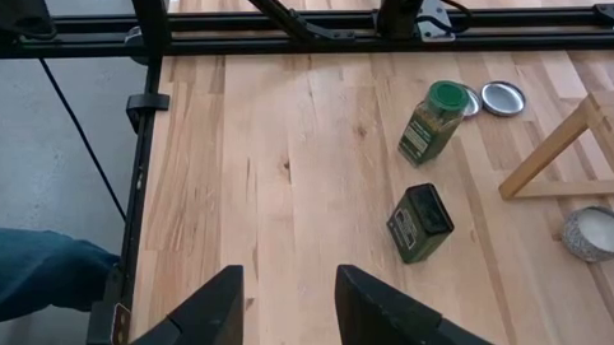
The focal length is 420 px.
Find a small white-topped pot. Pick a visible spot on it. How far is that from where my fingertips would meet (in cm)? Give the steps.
Where the fingertips would meet: at (293, 287), depth ≈ 10.9 cm
Small white-topped pot: at (596, 233), depth ≈ 45.6 cm
Ahead = object depth − fingertip depth = 45.6 − 10.9 = 34.7 cm
Right of the fingertips ≈ 37.1 cm
Down from the fingertips ≈ 0.0 cm
Total distance = √(ahead² + right² + down²) = √(34.7² + 37.1² + 0.0²) = 50.8 cm
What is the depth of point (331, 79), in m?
0.610
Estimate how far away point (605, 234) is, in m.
0.455
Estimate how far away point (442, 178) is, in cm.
52.9
